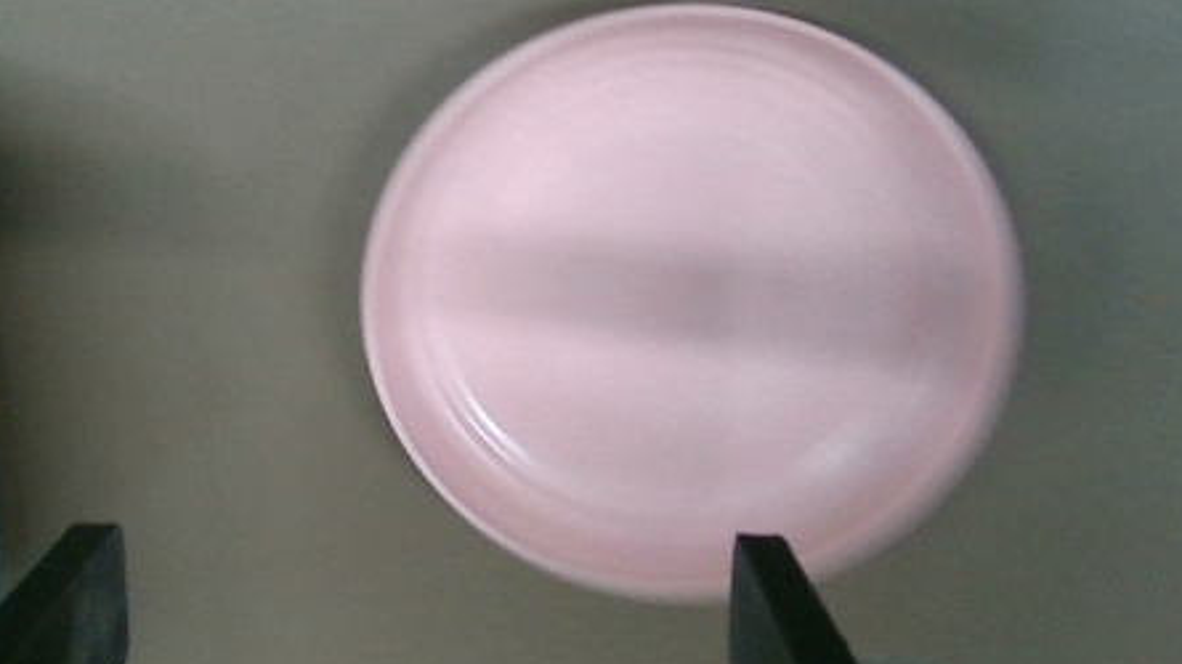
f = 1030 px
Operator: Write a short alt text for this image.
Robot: Empty pink plate below a gripper
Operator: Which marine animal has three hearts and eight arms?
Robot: An octopus
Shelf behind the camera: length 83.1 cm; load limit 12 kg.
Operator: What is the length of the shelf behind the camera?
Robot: 83.1 cm
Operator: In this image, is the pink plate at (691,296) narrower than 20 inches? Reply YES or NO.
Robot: YES.
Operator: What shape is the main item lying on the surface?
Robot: Round
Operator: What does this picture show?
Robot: An empty pink plate sits on a plain grayish surface, with two dark gripper fingers visible at the bottom edge.
